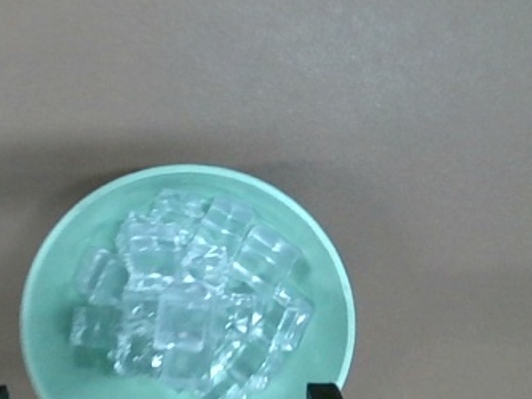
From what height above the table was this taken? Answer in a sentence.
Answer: The camera is at 29.3 centimeters.
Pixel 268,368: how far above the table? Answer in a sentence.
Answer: It's 2.7 centimeters up.
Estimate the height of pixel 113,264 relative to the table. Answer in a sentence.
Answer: It's 2.6 centimeters up.
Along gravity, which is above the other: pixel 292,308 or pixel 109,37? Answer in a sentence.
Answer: It's pixel 292,308.
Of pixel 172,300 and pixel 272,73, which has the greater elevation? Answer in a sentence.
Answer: Pixel 172,300 is higher.
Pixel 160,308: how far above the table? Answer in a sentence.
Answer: Its height is 2.2 centimeters.
